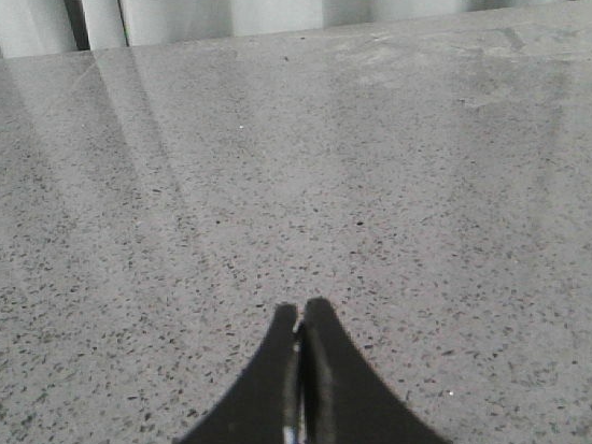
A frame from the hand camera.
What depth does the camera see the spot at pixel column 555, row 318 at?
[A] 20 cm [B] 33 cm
A
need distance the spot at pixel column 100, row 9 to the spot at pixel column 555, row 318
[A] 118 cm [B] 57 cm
B
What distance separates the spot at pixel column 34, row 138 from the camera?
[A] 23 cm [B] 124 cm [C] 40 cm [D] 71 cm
C
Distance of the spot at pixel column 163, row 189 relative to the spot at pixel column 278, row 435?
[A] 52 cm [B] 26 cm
B
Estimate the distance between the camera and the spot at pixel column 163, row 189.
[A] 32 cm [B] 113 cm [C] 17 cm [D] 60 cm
A
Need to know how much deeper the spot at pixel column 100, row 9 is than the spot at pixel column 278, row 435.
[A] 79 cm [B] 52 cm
B
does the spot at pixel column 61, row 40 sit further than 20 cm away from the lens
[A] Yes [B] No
A
